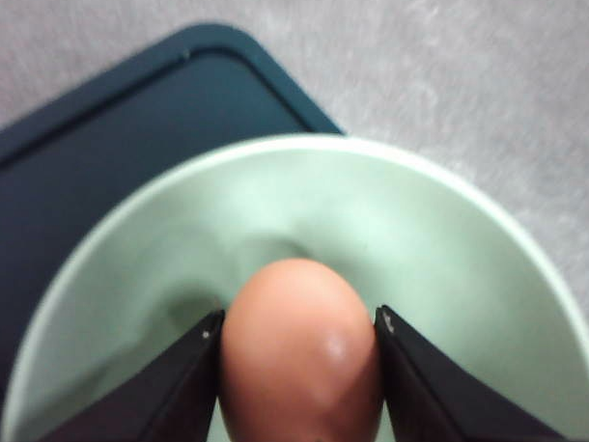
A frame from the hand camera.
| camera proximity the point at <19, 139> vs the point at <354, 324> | the point at <354, 324> |
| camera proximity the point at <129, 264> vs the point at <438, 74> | the point at <129, 264> |
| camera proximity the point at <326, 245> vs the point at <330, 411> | the point at <330, 411> |
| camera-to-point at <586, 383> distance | 110 millimetres |
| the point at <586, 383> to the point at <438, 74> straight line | 152 millimetres |
